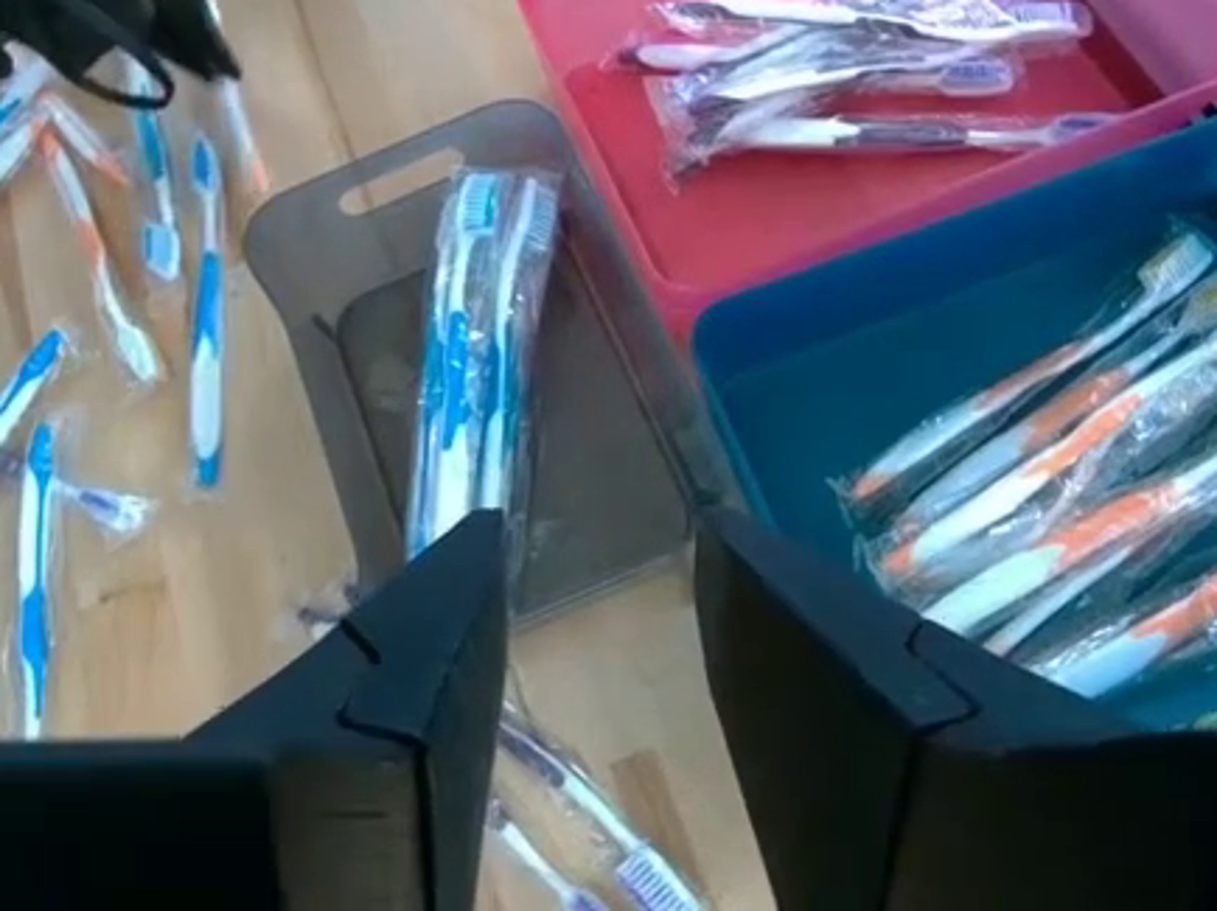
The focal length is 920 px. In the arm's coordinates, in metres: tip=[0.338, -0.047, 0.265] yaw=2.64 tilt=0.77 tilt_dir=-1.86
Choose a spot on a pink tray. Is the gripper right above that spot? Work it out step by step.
Pink tray: pixel (1170, 29)
Where the gripper would land: (701, 704)
Gap right in the picture ≈ 0.213 m
Gap up in the picture ≈ 0.264 m
Picture right, in the arm's axes = (cos(yaw), sin(yaw)) = (cos(2.64), sin(2.64)) = (-0.877, 0.481)
Picture up, in the arm's axes = (-sin(yaw), cos(yaw)) = (-0.481, -0.877)
Move = gap right × picture right + gap up × picture up = 0.213 × (-0.877, 0.481) + 0.264 × (-0.481, -0.877) = (-0.314, -0.129) m
Target = tip + move = (0.338, -0.047) + (-0.314, -0.129) = (0.024, -0.176) m
Distance to move = √((-0.314)² + (-0.129)²) = 0.339 m
Lined up (within 0.02 m)? 0.339 ≥ 0.02, so no
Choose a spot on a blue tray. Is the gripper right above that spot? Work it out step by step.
Blue tray: pixel (766, 393)
Where the gripper would land: (701, 704)
Gap right in the picture ≈ 0.035 m
Gap up in the picture ≈ 0.125 m
Picture right, in the arm's axes = (cos(yaw), sin(yaw)) = (cos(2.64), sin(2.64)) = (-0.877, 0.481)
Picture up, in the arm's axes = (-sin(yaw), cos(yaw)) = (-0.481, -0.877)
Move = gap right × picture right + gap up × picture up = 0.035 × (-0.877, 0.481) + 0.125 × (-0.481, -0.877) = (-0.091, -0.093) m
Target = tip + move = (0.338, -0.047) + (-0.091, -0.093) = (0.247, -0.140) m
Distance to move = √((-0.091)² + (-0.093)²) = 0.130 m
Lined up (within 0.02 m)? 0.130 ≥ 0.02, so no
